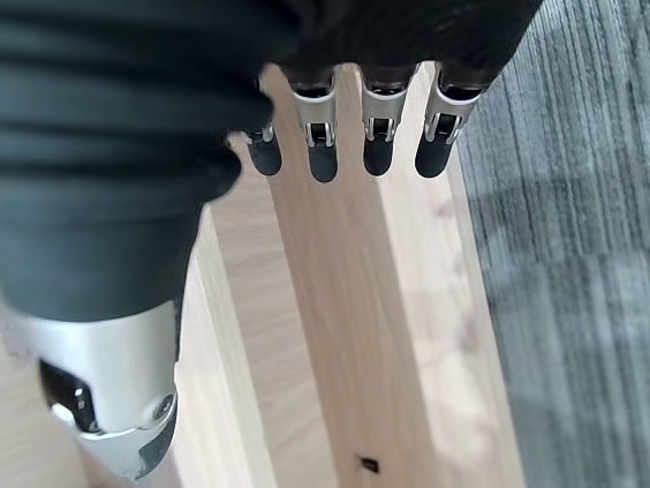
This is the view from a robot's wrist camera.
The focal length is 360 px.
pixel (426, 42) depth value: 0.080 m
pixel (172, 344) range from camera: 0.068 m
camera depth of pixel (392, 263): 0.578 m
